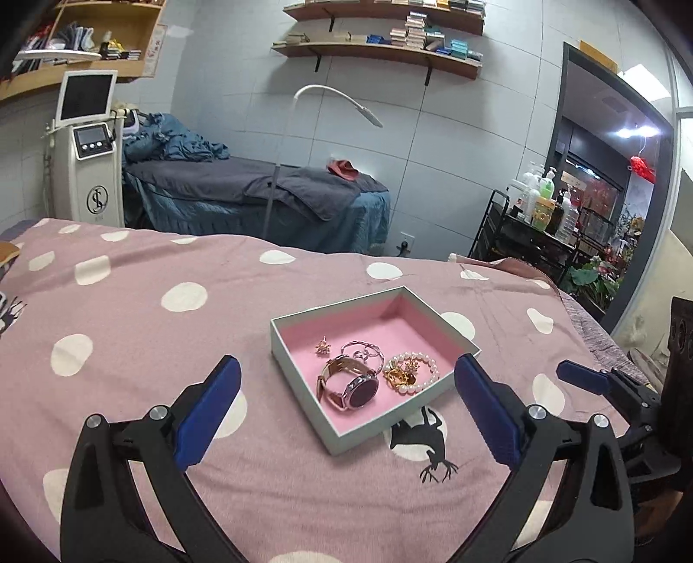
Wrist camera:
When the spot at (x=272, y=229) and the spot at (x=523, y=393) are compared by distance to the camera, the closer is the spot at (x=523, y=393).
From where the picture was taken, the spot at (x=197, y=279) is about 37.0 centimeters away.
In camera coordinates, the spot at (x=460, y=82) has a depth of 102.7 centimeters.
Taking the spot at (x=142, y=238) as the reference, the spot at (x=200, y=101) is farther away by 124.1 centimeters.
As far as I can tell, the spot at (x=536, y=228) is 77.9 centimeters from the camera.
